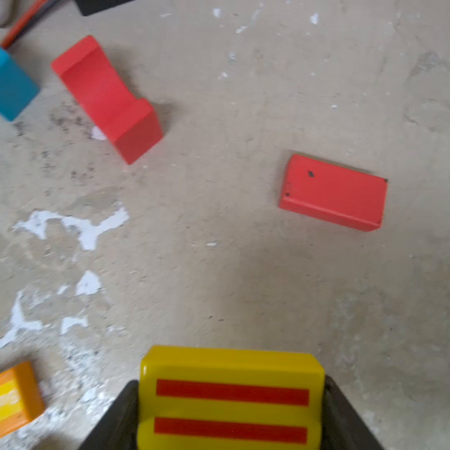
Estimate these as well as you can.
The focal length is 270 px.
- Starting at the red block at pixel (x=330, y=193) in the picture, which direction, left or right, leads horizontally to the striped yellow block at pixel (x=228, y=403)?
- left
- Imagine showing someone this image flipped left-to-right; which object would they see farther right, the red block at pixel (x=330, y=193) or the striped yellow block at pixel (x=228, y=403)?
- the striped yellow block
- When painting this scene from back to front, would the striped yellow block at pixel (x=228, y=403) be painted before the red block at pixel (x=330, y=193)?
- no
